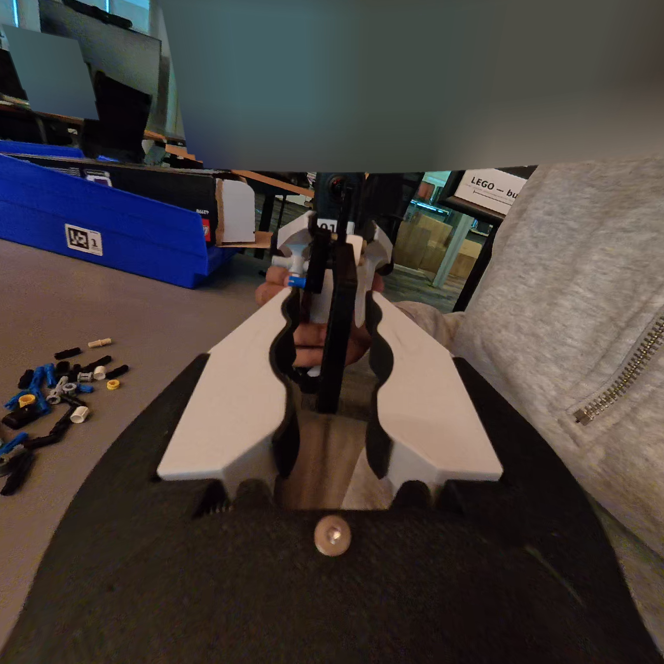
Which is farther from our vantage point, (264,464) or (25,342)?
(25,342)

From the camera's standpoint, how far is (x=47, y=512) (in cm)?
16.1

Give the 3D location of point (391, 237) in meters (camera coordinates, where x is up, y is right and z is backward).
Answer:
(0.665, 0.416, -2.143)

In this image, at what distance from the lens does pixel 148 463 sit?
0.217ft

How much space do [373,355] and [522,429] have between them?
49 millimetres

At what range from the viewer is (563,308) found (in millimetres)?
161

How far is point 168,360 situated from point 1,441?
115 millimetres

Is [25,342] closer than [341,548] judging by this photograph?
No

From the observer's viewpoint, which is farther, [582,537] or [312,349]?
[312,349]

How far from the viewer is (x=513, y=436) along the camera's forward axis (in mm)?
70

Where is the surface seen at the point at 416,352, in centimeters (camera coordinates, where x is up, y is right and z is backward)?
(-0.6, 2.6, -9.5)

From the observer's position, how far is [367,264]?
0.184 metres

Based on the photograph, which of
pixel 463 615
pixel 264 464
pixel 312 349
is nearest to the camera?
pixel 463 615

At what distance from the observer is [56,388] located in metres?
0.218

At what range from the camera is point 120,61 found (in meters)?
4.618

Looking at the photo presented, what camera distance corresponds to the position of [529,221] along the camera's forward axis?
21.5 centimetres

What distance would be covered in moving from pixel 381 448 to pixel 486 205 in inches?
26.36

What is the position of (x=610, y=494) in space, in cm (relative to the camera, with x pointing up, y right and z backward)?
(-5.8, 10.2, -11.4)

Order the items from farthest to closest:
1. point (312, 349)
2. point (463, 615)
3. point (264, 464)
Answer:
point (312, 349) > point (264, 464) > point (463, 615)

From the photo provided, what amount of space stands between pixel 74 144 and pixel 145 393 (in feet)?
10.234

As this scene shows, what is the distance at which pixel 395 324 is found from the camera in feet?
0.351

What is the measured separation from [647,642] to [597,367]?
4.93 inches

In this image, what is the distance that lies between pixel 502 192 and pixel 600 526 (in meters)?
0.678
